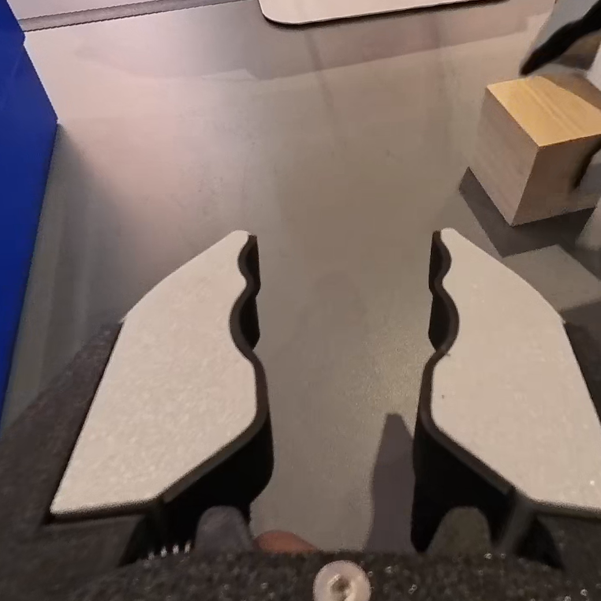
How far into the scene is the surface at (x=13, y=145), counting from the camera?
24.0 centimetres

Work out how far the grey table seen at (x=335, y=134) is from the wooden cube seen at (x=538, y=152).
13.1 centimetres

I'd like to know how much farther the grey table seen at (x=335, y=134) is than the wooden cube seen at (x=538, y=152) from where the camera is.
9.4 centimetres

Is the surface at (x=338, y=252) more than 39 centimetres from where the picture was taken? (Y/N)
N

